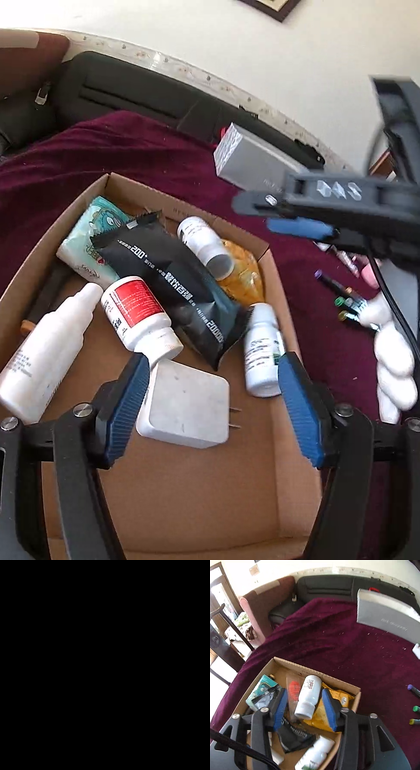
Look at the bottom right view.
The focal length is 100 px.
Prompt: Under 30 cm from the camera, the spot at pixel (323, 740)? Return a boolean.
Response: true

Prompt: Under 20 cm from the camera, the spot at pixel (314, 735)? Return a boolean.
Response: true

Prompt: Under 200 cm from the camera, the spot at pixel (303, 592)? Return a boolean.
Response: true

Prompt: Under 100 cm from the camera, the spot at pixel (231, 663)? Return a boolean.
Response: true

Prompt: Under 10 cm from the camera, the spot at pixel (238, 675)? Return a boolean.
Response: false

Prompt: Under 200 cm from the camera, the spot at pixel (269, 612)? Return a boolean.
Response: true

